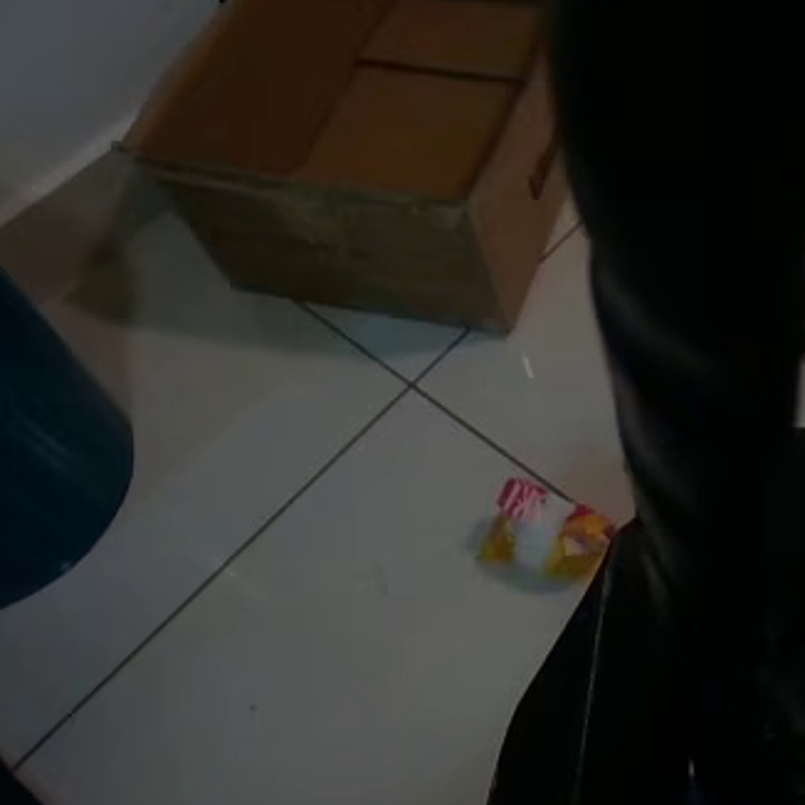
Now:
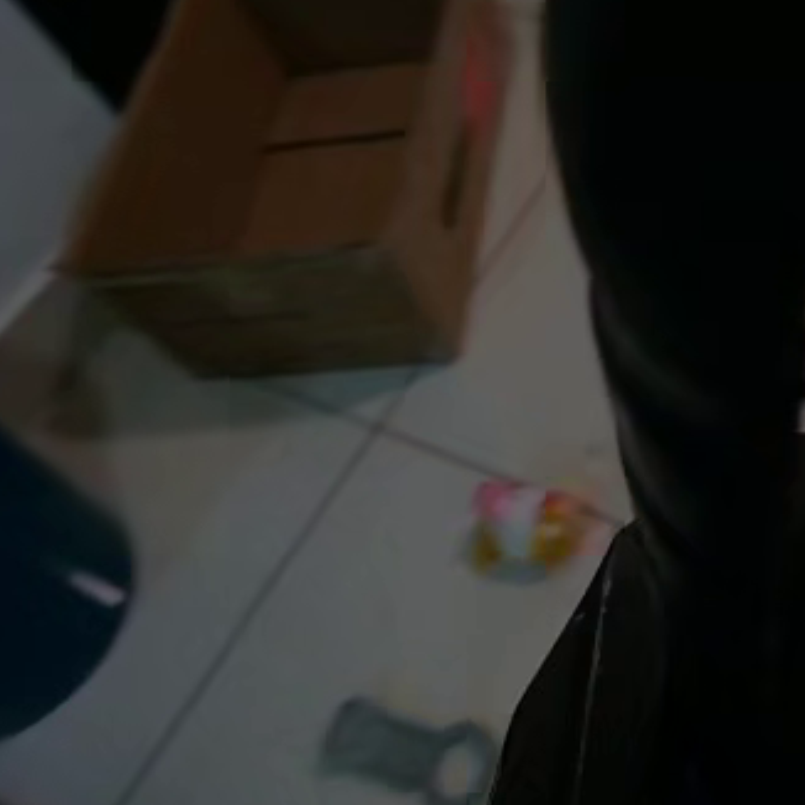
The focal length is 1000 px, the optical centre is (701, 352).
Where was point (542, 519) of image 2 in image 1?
[565, 533]
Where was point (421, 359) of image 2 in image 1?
[472, 324]
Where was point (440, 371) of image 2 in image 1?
[489, 342]
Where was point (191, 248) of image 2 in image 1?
[261, 152]
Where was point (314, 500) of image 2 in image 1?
[330, 445]
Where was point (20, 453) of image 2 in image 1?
[42, 331]
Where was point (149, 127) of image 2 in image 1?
[248, 18]
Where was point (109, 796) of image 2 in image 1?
[53, 705]
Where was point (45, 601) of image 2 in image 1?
[33, 490]
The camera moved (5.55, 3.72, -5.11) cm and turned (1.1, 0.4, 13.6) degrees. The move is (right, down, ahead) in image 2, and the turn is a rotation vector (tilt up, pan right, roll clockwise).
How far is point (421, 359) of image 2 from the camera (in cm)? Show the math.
Same point in image 1: (472, 324)
Lens distortion: small
Without the rotation = (472, 324) rotated by (-1.1, -0.4, -13.6) degrees = (467, 399)
Parallax in x = 467 - 421 = 46 px
Pixels from centre = 467 - 701 = -234 px
Depth = (focal length * move right - pixels from centre * move ahead) / parallax = (1000 * 5.55 - (-234) * (-5.11)) / 46 = (5550 - 1195.74) / 46 = 4354.26 / 46 = 94.7 cm
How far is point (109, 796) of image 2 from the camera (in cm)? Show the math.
Same point in image 1: (53, 705)
Lens distortion: small
Without the rotation = (53, 705) rotated by (-1.1, -0.4, -13.6) degrees = (143, 874)
Parallax in y = 874 - 796 = 78 px
Pixels from centre = 874 - 352 = 522 px
Depth = (focal length * move down - pixels from centre * move ahead) / parallax = (1000 * 3.72 - 522 * (-5.11)) / 78 = (3720 - (-2667.42)) / 78 = 6387.42 / 78 = 81.9 cm
